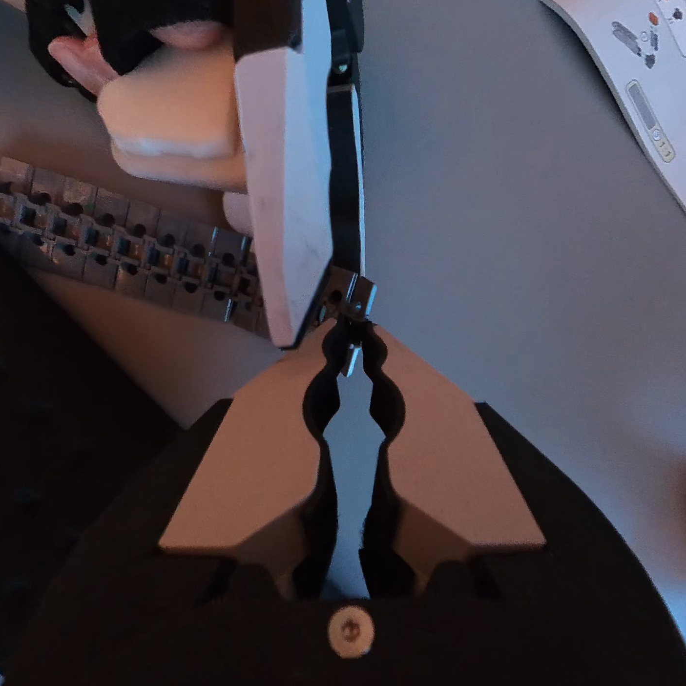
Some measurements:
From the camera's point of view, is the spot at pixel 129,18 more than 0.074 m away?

yes

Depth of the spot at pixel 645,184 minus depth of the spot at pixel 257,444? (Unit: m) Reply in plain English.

Around 0.128 m, I think.

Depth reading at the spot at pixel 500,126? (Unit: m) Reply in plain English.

Close to 0.202 m.

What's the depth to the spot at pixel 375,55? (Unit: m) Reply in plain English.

About 0.195 m.

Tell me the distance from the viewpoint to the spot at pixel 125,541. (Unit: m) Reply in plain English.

The depth is 0.065 m.

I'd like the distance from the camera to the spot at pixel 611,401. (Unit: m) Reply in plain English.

Somewhere near 0.201 m.

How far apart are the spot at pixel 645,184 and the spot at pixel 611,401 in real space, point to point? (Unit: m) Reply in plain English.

Estimated: 0.120 m.

